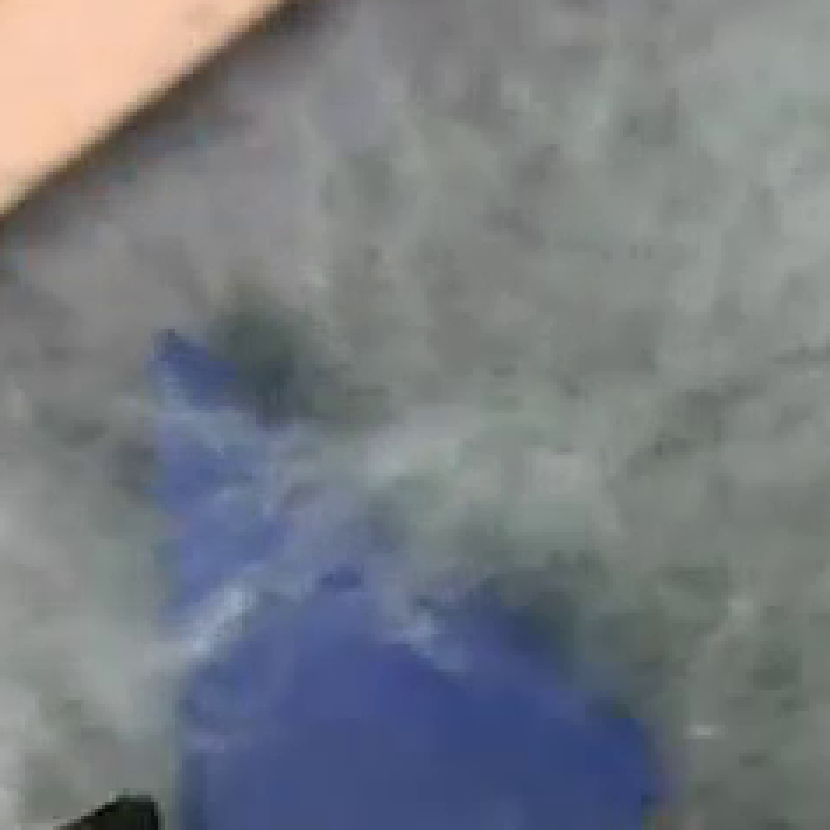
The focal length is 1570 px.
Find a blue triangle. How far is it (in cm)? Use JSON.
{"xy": [400, 772], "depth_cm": 11.6}
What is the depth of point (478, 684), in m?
0.112
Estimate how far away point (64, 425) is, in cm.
10.9
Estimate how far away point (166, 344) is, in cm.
10.2
